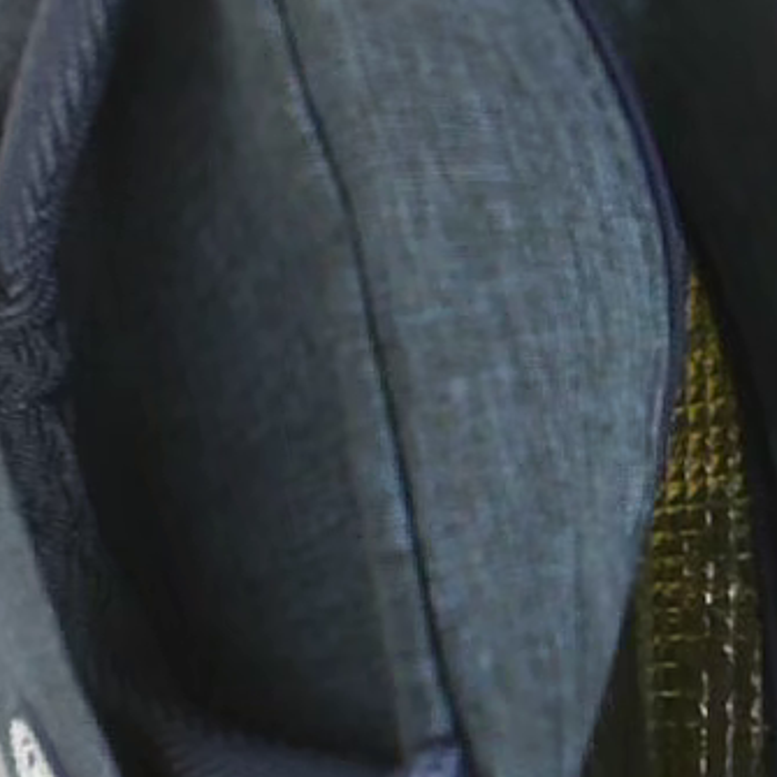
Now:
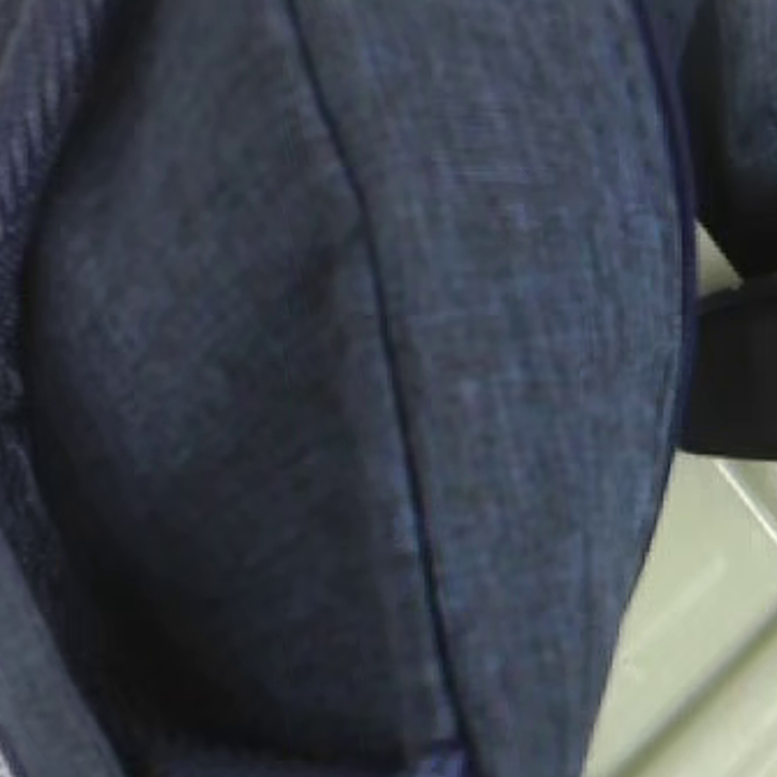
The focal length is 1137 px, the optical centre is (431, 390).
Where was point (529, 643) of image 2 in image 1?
moved
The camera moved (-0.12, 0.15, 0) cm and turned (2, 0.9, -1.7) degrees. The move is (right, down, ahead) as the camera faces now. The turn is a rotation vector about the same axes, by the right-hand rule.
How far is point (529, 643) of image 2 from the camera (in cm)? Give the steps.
In image 1: it moved, so can't triangulate
Estimated depth ≈ 10.4 cm
